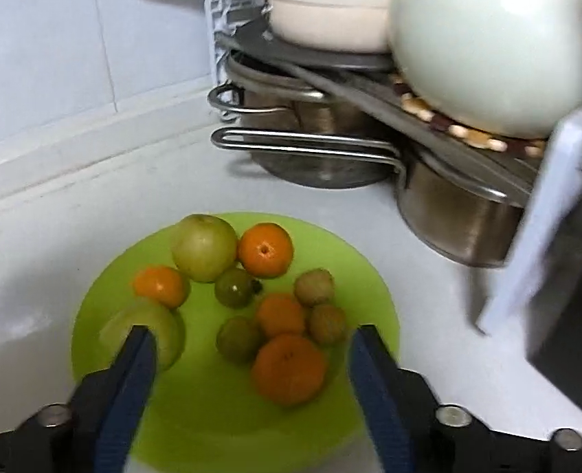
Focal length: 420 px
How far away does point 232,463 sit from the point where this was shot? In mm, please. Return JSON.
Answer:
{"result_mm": 206}
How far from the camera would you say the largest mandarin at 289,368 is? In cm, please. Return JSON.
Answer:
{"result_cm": 23.1}
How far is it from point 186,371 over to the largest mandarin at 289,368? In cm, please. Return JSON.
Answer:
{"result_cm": 7.6}
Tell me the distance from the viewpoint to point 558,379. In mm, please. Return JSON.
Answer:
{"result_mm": 245}
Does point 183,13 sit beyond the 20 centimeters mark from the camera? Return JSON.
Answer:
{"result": true}
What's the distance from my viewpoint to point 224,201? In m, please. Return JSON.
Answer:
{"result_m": 0.407}
